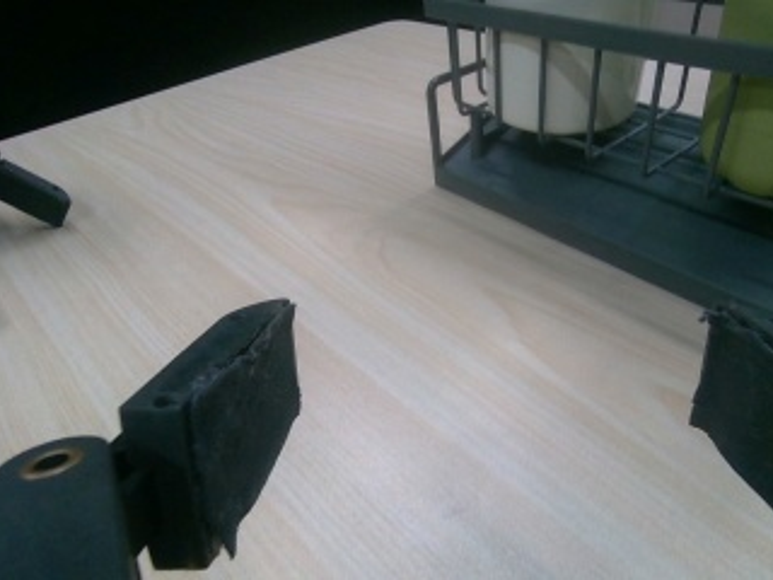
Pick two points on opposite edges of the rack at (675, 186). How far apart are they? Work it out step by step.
Actual size: about 9.8 cm
Edges: (649, 279), (718, 40)
Apparent size = sqrt((718 - 649)^2 + (279 - 40)^2) = 249 px
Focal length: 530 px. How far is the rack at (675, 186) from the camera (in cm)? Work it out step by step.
Distance = focal length * actual size / apparent size = 530 * 9.8 / 249 = 20.9 cm
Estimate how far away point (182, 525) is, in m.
0.066
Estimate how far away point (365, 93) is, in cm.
45.0
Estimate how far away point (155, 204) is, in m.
0.328
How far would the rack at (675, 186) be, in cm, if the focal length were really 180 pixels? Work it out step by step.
Distance = focal length * actual size / apparent size = 180 * 9.8 / 249 = 7.1 cm
